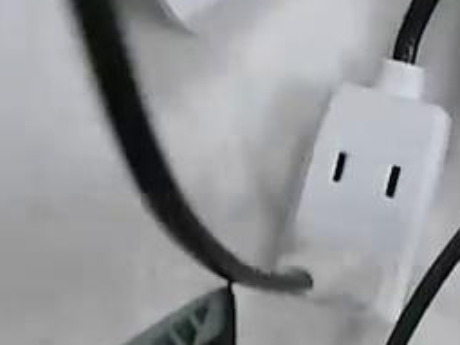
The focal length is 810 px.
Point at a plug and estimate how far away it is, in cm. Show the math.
Location: (383, 138)
Opposite edges: (337, 300), (402, 63)
Size in pixels = √((402 − 337)² + (300 − 63)²) = 246 px
Real size ≈ 5.4 cm
Depth = focal length × real size / size in pixels = 810 × 5.4 / 246 = 17.8 cm
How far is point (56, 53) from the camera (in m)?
0.20
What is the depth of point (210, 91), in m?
0.20
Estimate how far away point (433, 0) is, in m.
0.18
